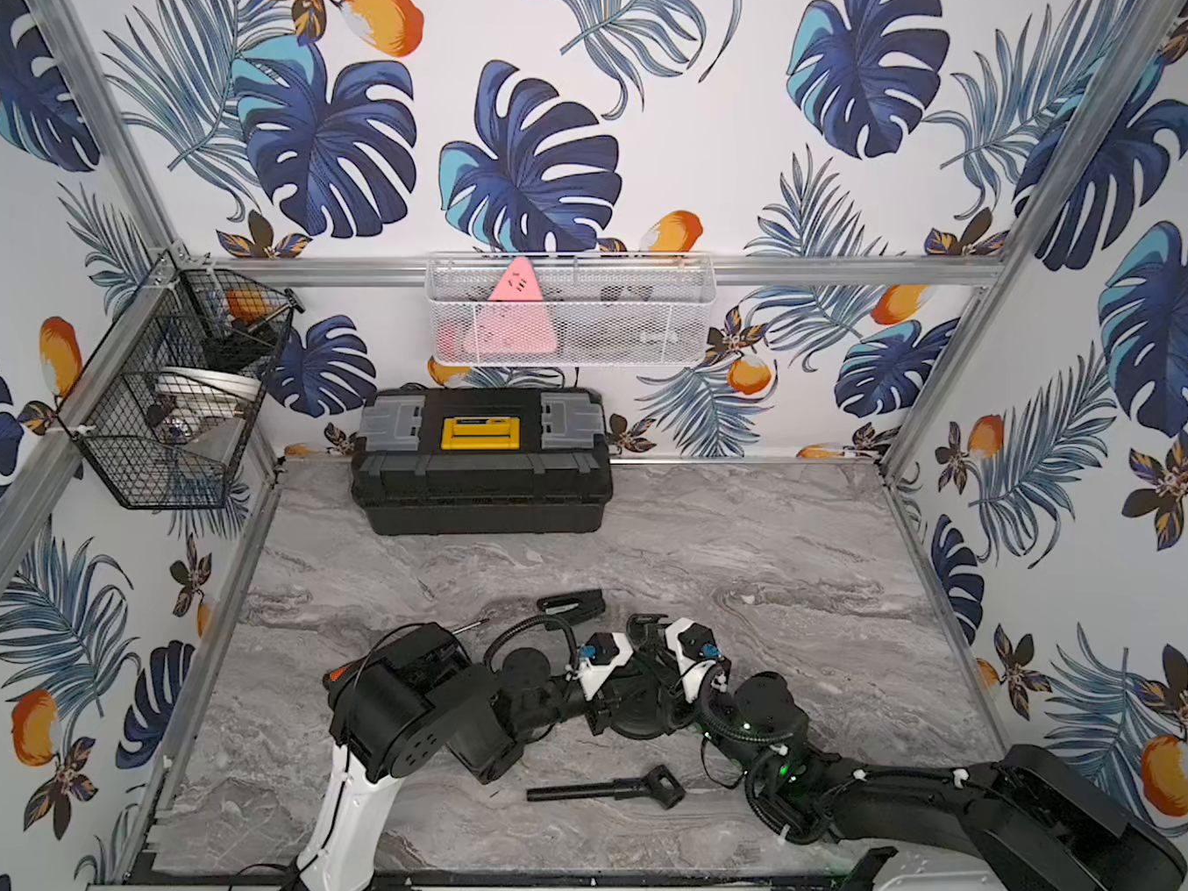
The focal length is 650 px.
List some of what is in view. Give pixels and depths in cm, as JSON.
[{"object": "black plastic toolbox", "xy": [428, 460], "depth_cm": 99.3}, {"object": "black wire basket", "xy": [162, 417], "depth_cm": 85.3}, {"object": "pink triangular object", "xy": [514, 315], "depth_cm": 93.8}]
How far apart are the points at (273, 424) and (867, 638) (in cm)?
109.2
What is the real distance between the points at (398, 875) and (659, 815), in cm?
33.5
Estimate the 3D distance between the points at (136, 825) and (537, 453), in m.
0.752
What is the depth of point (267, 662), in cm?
98.2
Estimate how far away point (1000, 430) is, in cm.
97.2
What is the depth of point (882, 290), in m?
0.992
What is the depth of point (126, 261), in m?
0.864
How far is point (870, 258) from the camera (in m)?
0.953
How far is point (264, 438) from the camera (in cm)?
121.2
